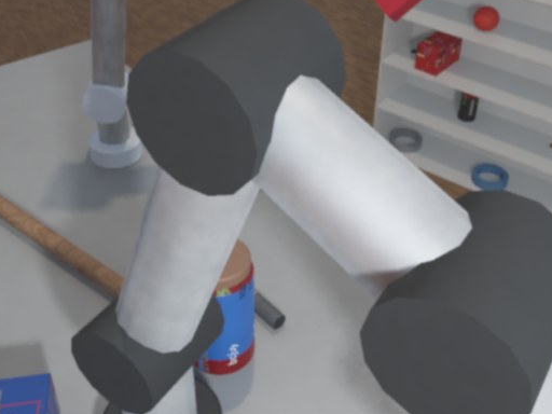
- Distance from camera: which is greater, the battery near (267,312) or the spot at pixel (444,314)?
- The battery near (267,312)
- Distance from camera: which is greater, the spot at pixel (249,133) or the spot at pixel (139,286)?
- The spot at pixel (139,286)
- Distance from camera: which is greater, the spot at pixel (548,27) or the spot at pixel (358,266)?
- The spot at pixel (548,27)
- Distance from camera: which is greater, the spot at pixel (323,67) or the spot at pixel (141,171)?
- The spot at pixel (141,171)
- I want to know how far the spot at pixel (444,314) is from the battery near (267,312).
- Around 54.9cm
